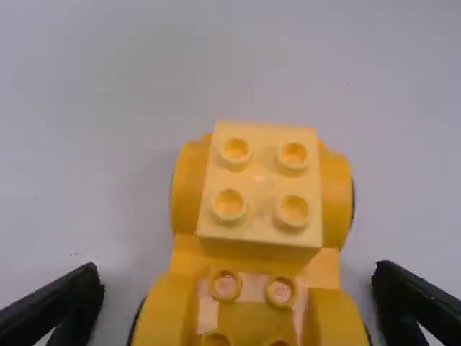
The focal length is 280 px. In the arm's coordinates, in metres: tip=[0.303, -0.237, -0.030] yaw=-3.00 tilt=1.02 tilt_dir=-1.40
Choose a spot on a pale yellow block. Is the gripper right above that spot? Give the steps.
Pale yellow block: pixel (261, 187)
Spot straight below the gripper: (238, 277)
Offset right in the picture ≈ 0.009 m
Offset up in the picture ≈ 0.018 m
Picture right, in the arm's axes = (cos(yaw), sin(yaw)) = (cos(-3.00), sin(-3.00)) = (-0.990, -0.141)
Picture up, in the arm's axes = (-sin(yaw), cos(yaw)) = (0.141, -0.990)
Move = offset right · picture right + offset up · picture up = 0.009 · (-0.990, -0.141) + 0.018 · (0.141, -0.990) = (-0.006, -0.019) m
Goal = tip + move = (0.303, -0.237) + (-0.006, -0.019) = (0.297, -0.256) m
Distance to move = √((-0.006)² + (-0.019)²) = 0.01992 m
Lined up (within 0.02 m)? 0.01992 < 0.02, so yes
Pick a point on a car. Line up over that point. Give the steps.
Car: pixel (189, 195)
Spot straight below the gripper: (238, 277)
Offset right in the picture ≈ -0.013 m
Offset up in the picture ≈ 0.020 m
Picture right, in the arm's axes = (cos(yaw), sin(yaw)) = (cos(-3.00), sin(-3.00)) = (-0.990, -0.141)
Picture up, in the arm's axes = (-sin(yaw), cos(yaw)) = (0.141, -0.990)
Move = offset right · picture right + offset up · picture up = -0.013 · (-0.990, -0.141) + 0.020 · (0.141, -0.990) = (0.016, -0.018) m
Goal = tip + move = (0.303, -0.237) + (0.016, -0.018) = (0.319, -0.255) m
Distance to move = √(0.016² + (-0.018)²) = 0.024 m
Lined up before the move (within 0.02 m)? 0.024 ≥ 0.02, so no
